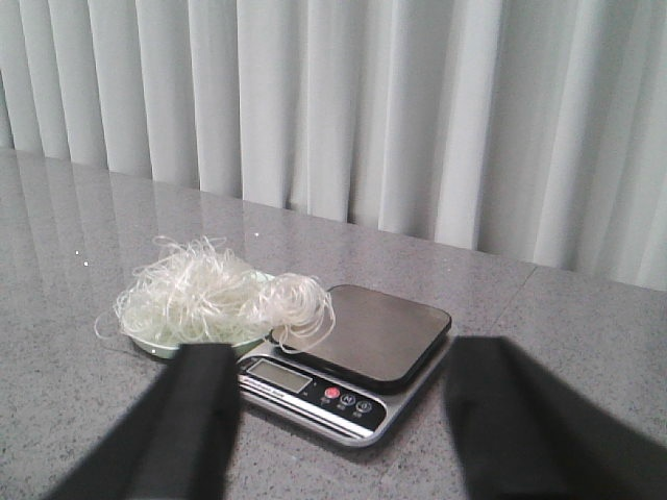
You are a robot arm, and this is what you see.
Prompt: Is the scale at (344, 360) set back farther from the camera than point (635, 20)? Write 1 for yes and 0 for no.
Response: 0

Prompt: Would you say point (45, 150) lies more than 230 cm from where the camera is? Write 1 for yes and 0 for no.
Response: 0

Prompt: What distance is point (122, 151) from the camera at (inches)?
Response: 44.9 in

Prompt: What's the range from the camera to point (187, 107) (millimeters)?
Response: 1071 mm

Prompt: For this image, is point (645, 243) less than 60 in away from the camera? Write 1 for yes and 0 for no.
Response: 1

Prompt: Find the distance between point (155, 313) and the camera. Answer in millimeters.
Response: 498 mm

